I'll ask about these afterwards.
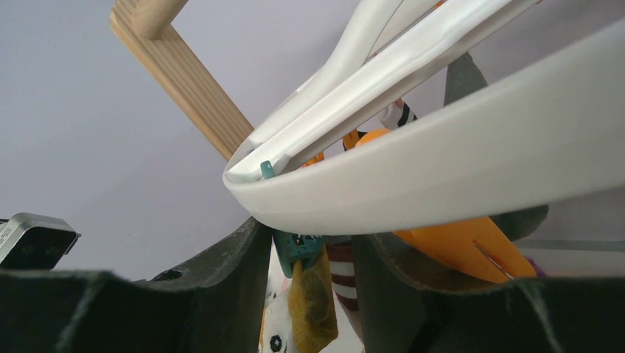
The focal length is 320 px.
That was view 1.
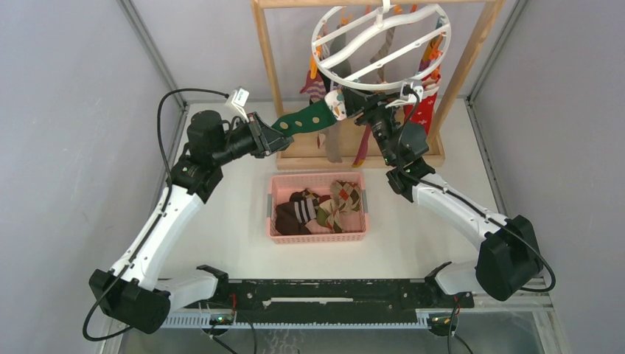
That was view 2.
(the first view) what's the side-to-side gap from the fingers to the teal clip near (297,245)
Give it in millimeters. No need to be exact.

Left 6mm.

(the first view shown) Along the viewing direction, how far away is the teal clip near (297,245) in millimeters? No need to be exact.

136mm.

